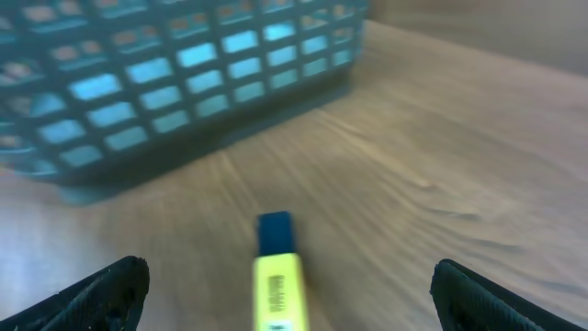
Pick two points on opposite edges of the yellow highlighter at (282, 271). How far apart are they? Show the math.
Physical span: about 2.7 cm
Edges: (253, 274), (301, 270)
Apparent span = sqrt((301 - 253)^2 + (274 - 270)^2) = 48 px
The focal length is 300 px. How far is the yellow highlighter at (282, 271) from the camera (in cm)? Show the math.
Distance = focal length * physical span / apparent span = 300 * 2.7 / 48 = 16.9 cm
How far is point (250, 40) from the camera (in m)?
0.240
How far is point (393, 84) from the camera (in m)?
0.361
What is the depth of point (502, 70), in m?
0.353
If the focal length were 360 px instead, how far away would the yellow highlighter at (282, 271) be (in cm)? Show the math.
Distance = focal length * physical span / apparent span = 360 * 2.7 / 48 = 20.3 cm
